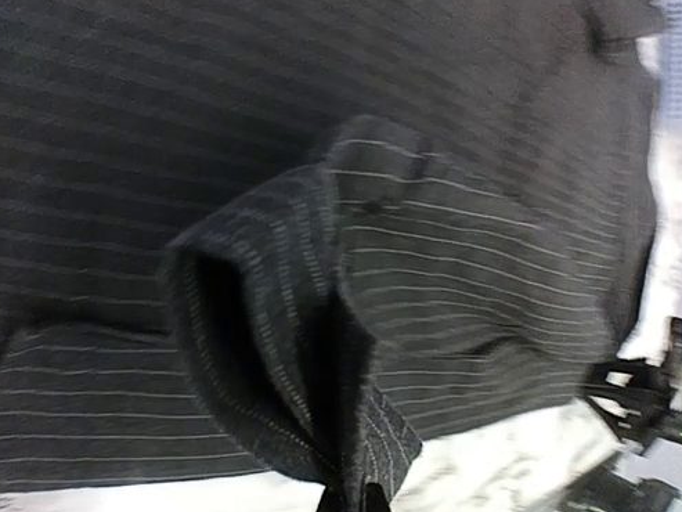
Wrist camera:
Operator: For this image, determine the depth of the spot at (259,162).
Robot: 21.5 centimeters
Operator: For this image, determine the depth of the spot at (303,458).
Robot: 10.1 centimeters
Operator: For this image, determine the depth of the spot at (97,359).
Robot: 18.5 centimeters
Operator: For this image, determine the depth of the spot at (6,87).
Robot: 14.6 centimeters
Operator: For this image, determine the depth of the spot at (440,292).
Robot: 28.7 centimeters
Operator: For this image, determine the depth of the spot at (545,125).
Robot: 34.1 centimeters
